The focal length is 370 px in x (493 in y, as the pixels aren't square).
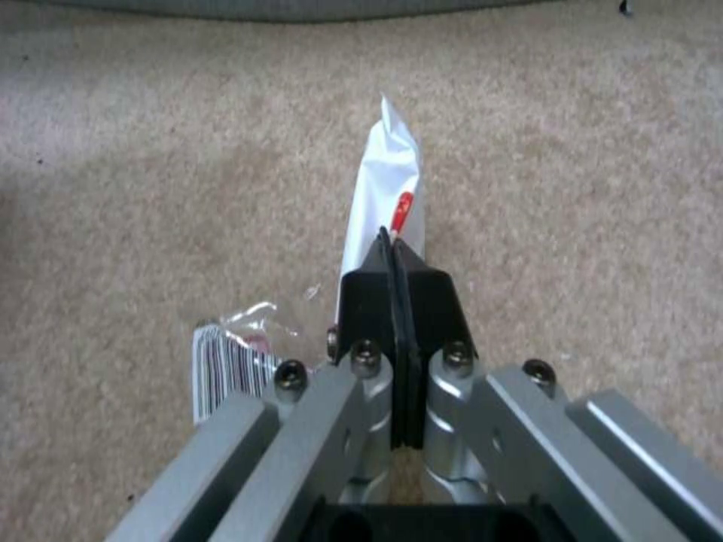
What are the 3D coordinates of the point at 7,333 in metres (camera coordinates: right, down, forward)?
(-0.155, 0.021, 0.159)

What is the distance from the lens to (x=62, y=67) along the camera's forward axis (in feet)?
0.934

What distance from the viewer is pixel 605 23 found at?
0.908 ft

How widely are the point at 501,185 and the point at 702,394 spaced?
0.104 m

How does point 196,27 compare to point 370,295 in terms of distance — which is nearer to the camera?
point 370,295

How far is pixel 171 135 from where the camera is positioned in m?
0.230

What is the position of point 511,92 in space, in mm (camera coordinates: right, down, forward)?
(96, -86, 236)

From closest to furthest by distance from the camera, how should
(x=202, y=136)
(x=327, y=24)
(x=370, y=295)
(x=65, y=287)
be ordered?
1. (x=370, y=295)
2. (x=65, y=287)
3. (x=202, y=136)
4. (x=327, y=24)

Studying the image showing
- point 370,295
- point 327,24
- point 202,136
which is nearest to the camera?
point 370,295

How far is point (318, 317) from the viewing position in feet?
0.511

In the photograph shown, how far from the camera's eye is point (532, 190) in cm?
19.0

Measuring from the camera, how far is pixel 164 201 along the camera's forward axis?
0.654 feet

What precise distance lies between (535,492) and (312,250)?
12.8 cm

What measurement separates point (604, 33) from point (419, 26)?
0.136 metres

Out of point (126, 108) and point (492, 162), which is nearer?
point (492, 162)

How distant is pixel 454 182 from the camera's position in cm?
19.5

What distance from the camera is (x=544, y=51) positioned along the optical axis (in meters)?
0.260

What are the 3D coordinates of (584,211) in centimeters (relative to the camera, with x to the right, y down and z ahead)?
(11.0, -2.2, 18.0)

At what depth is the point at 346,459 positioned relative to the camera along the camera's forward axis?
0.254 ft

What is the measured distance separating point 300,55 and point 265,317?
180 mm

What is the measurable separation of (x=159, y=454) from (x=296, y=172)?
12.4 cm

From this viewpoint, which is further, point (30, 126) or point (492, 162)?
point (30, 126)
